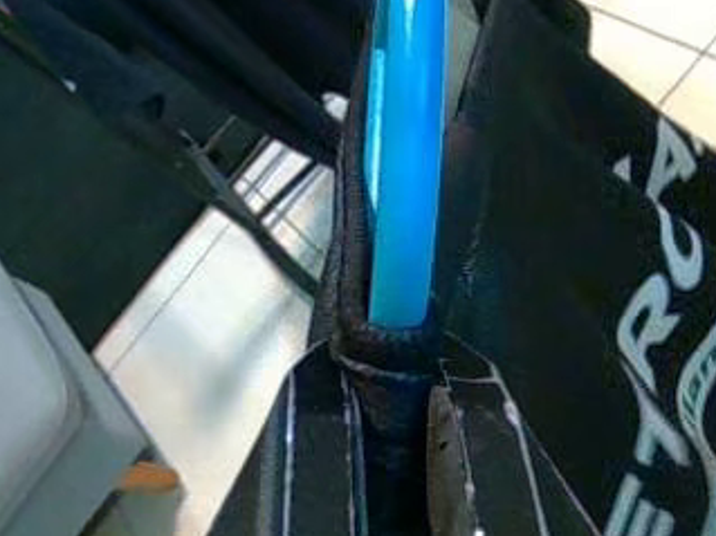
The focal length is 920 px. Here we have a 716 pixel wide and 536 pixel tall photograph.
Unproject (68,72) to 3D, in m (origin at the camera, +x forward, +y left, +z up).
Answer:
(0.941, 0.305, 0.206)

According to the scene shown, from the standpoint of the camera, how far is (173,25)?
3.361 feet

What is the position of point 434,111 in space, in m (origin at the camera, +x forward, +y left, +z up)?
(0.090, -0.007, 0.016)

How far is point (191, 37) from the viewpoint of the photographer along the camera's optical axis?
104.1 cm

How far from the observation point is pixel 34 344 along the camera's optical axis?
120.7 cm

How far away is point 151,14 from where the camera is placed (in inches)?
39.79

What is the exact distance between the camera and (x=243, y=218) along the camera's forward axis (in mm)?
1333

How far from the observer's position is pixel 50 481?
1175 millimetres

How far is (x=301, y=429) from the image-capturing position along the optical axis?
8.3 centimetres

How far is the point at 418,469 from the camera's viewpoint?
0.089m

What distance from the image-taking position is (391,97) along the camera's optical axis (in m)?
0.089
